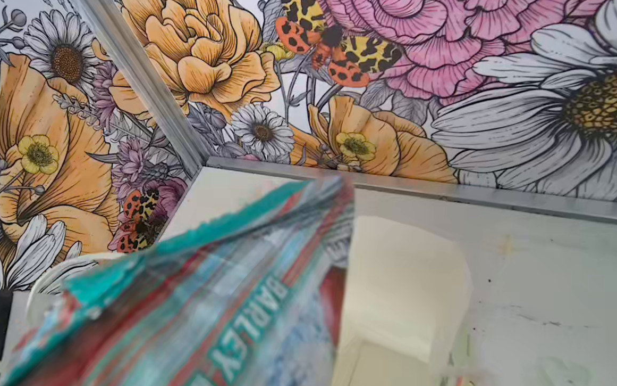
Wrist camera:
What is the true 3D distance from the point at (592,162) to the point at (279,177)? 15.6 inches
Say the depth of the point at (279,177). 25.9 inches
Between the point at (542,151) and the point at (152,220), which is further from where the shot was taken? The point at (152,220)
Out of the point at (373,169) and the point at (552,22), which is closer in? The point at (552,22)
